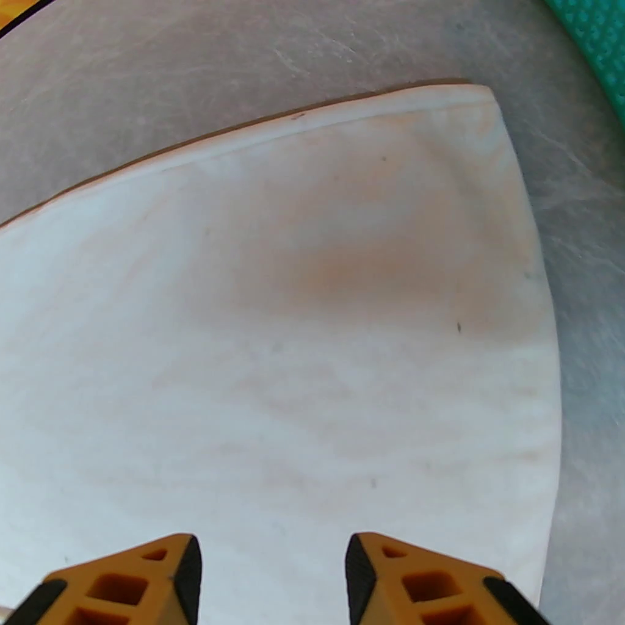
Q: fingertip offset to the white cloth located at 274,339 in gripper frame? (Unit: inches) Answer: right 0.1, up 0.2, forward 3.5
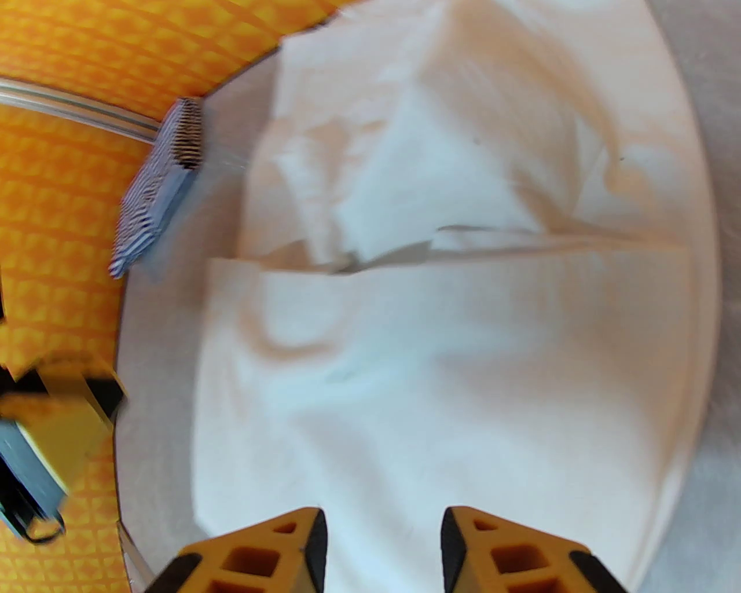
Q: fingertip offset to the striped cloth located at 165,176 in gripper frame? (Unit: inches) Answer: left 9.8, up 2.1, forward 14.4
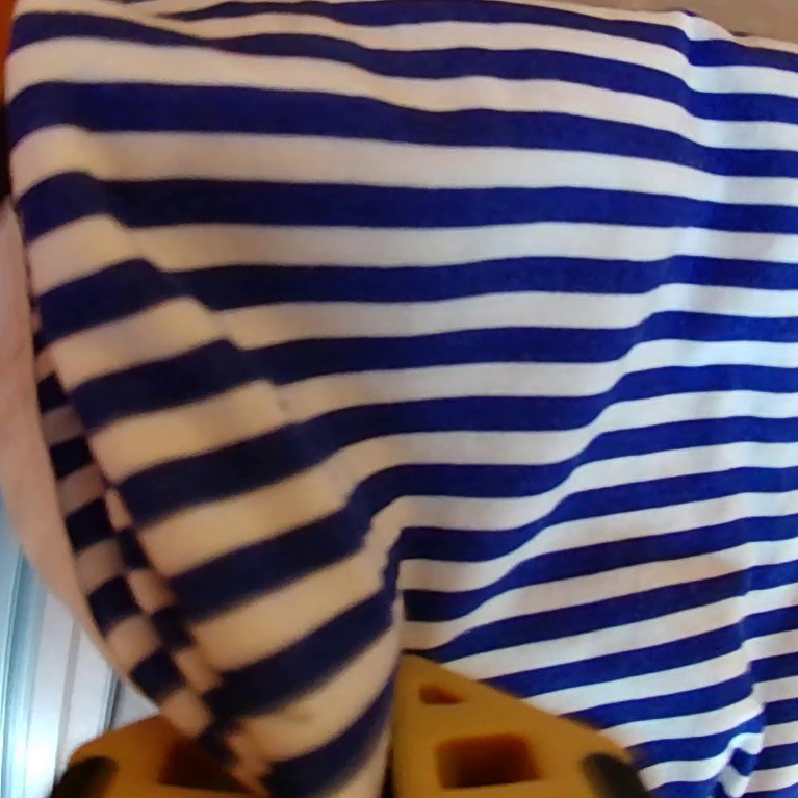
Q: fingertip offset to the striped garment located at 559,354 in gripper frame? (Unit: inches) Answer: right 1.6, up 1.2, forward 1.1
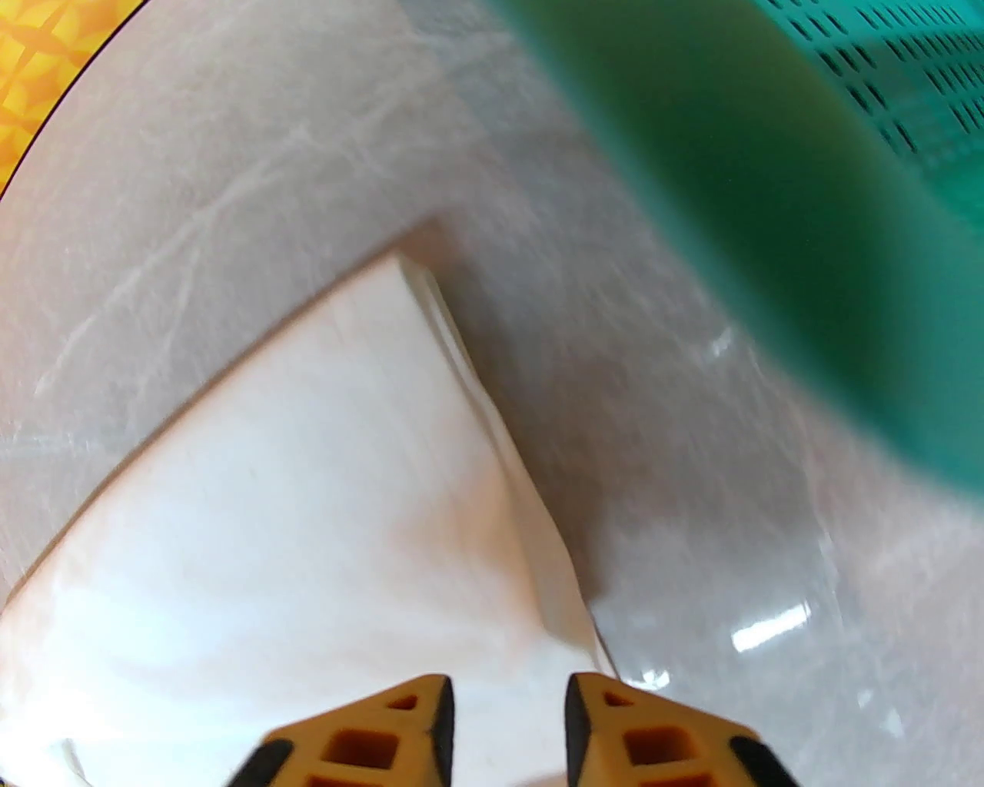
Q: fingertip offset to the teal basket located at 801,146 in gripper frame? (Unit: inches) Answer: right 3.1, up 4.0, forward 2.7
